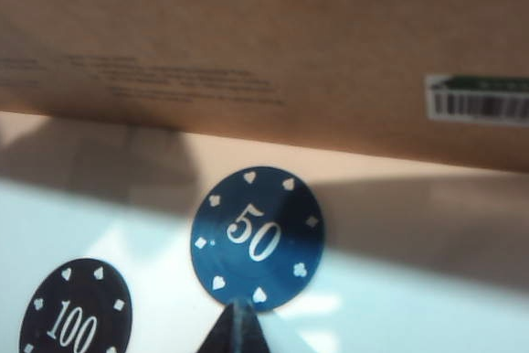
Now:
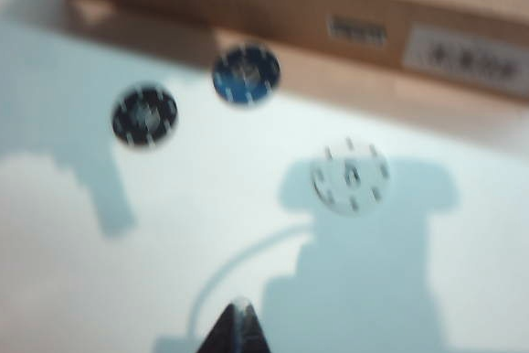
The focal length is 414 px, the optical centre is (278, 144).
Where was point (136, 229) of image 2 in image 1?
out of view
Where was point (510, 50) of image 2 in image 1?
out of view
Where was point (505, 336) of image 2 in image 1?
out of view
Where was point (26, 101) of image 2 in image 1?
out of view
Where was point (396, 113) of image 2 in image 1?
out of view
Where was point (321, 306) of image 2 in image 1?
out of view
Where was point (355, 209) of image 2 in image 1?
out of view
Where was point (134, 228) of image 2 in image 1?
out of view
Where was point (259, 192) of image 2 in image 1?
out of view
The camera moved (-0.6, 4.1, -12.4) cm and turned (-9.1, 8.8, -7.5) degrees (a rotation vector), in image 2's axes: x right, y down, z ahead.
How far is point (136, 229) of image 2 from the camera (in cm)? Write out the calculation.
Same point in image 1: out of view, so can't triangulate
Estimated depth ≈ 22.5 cm
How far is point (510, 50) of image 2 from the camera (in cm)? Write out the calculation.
Same point in image 1: out of view, so can't triangulate
Estimated depth ≈ 17.2 cm
